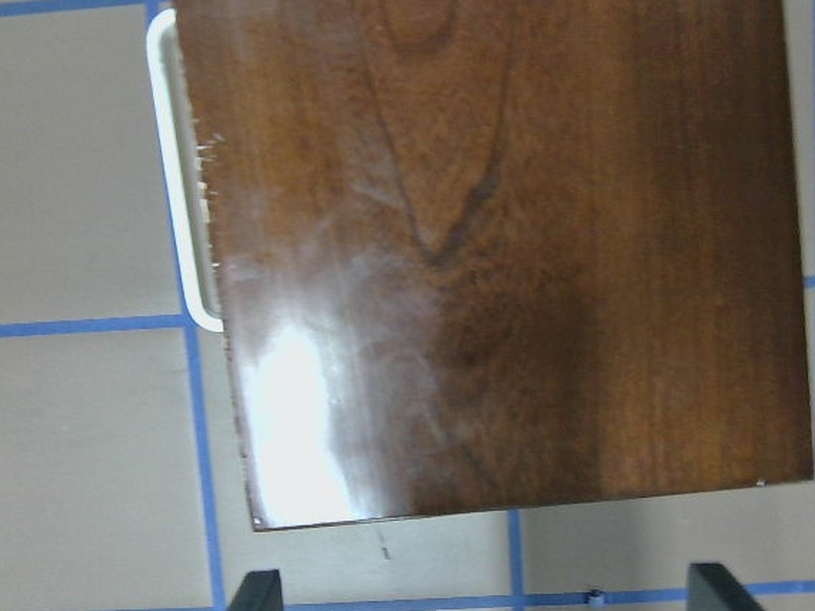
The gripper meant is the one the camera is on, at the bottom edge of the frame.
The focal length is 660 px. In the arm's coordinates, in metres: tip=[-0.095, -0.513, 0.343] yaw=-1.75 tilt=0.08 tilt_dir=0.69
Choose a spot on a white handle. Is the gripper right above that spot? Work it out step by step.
White handle: at (169, 129)
Where the gripper would land: (478, 452)
Error right in the image ≈ -0.160 m
Error up in the image ≈ 0.162 m
Image right, in the arm's axes = (cos(yaw), sin(yaw)) = (cos(-1.75), sin(-1.75)) = (-0.178, -0.984)
Image up, in the arm's axes = (-sin(yaw), cos(yaw)) = (0.984, -0.178)
Move = error right × image right + error up × image up = -0.160 × (-0.178, -0.984) + 0.162 × (0.984, -0.178) = (0.188, 0.129) m
Target = tip + move = (-0.095, -0.513) + (0.188, 0.129) = (0.093, -0.384) m
Length of the move = √(0.188² + 0.129²) = 0.228 m
Lined up (within 0.02 m)? 0.228 ≥ 0.02, so no
